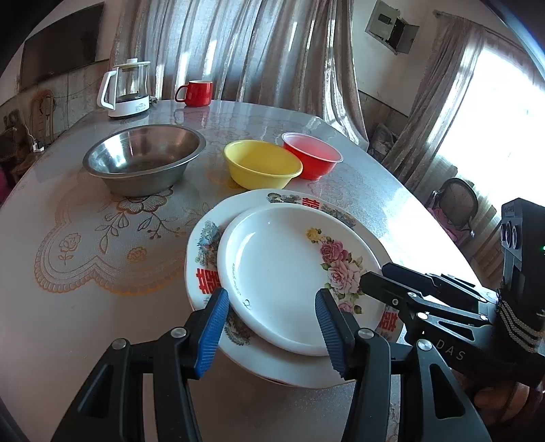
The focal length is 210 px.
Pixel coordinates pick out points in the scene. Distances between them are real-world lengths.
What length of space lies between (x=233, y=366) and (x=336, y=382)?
7.5cm

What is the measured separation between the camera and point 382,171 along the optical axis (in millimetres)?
535

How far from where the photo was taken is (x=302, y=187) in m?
0.331

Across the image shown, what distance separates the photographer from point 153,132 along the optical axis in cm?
25.1

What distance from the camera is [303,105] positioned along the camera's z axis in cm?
148.9

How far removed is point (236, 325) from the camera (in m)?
0.124

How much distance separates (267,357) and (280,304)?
0.055m

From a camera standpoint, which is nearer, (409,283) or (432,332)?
(432,332)

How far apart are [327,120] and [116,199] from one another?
1.807m

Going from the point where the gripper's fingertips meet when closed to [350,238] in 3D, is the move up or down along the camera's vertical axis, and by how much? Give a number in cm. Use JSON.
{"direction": "up", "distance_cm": 3.4}

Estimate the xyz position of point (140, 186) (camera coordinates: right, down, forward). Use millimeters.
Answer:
(-149, -58, 201)

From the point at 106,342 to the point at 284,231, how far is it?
0.197 meters

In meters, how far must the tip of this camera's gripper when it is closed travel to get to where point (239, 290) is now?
0.032

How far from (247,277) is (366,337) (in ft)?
0.368

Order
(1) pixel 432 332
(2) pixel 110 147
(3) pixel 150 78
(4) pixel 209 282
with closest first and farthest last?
1. (1) pixel 432 332
2. (4) pixel 209 282
3. (2) pixel 110 147
4. (3) pixel 150 78

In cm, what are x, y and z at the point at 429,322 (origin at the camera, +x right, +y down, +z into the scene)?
(8.4, 4.5, 8.1)

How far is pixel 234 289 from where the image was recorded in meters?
0.136

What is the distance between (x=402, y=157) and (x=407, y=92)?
980mm

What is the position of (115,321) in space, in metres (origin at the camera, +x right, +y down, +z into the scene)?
(-0.127, 0.068, 0.125)

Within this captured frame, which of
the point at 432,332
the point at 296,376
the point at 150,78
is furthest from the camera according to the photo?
the point at 150,78

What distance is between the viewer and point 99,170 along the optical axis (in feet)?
0.614

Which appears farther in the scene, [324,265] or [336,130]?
[336,130]

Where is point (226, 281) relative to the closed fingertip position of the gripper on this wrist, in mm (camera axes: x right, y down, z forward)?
(-30, -5, 7)

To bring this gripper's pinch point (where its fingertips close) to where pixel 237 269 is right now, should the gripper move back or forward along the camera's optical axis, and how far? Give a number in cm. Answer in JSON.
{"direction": "forward", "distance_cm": 3.3}

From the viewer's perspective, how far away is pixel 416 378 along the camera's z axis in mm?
48

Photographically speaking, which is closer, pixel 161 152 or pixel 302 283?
pixel 302 283

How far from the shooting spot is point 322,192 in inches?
13.23
